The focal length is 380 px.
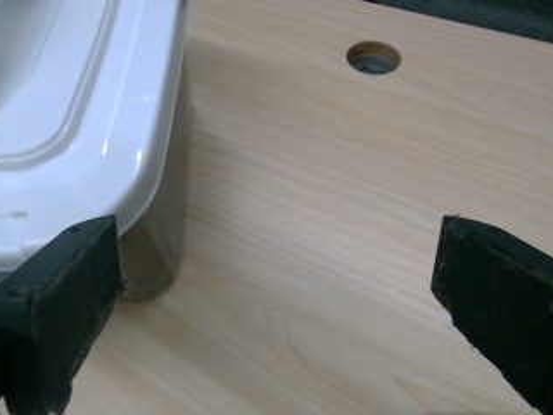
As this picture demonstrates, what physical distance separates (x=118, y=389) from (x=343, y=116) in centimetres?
25.9

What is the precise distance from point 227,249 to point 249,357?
0.07m

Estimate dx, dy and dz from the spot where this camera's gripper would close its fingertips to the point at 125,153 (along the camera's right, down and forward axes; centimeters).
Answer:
(-5.3, -2.6, 1.7)

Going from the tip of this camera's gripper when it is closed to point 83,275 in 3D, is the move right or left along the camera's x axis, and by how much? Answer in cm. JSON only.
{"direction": "left", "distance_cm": 3.8}

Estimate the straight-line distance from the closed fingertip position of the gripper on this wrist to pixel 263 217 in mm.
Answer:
157

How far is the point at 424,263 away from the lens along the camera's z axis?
253 mm

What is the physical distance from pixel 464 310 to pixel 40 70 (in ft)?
0.60

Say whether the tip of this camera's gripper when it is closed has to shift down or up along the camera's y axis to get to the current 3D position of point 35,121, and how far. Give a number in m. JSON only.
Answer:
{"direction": "up", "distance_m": 0.040}

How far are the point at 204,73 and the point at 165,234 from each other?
0.20m

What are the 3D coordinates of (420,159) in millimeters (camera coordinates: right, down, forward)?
(110, -36, 298)

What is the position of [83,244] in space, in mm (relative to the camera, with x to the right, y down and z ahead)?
(-40, 8, 75)

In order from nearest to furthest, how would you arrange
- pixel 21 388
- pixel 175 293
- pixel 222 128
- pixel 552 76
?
pixel 21 388 < pixel 175 293 < pixel 222 128 < pixel 552 76

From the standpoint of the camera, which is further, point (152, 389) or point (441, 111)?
point (441, 111)

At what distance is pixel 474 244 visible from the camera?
85 mm

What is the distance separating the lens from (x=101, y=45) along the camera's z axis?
0.531 feet

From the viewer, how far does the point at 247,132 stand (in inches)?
12.25

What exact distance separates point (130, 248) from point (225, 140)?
0.15 m

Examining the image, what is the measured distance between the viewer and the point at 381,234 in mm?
264

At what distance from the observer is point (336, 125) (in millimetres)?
316

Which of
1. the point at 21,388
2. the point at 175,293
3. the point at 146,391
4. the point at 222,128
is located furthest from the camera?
the point at 222,128

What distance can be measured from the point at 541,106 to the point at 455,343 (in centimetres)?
22.4

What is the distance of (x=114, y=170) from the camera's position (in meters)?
0.13

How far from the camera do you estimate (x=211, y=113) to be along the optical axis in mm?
323

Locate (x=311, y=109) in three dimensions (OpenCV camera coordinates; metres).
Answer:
(0.029, -0.084, 0.326)

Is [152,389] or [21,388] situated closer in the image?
[21,388]

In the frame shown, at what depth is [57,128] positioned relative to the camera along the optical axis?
0.449 feet

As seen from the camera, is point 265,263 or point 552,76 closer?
point 265,263
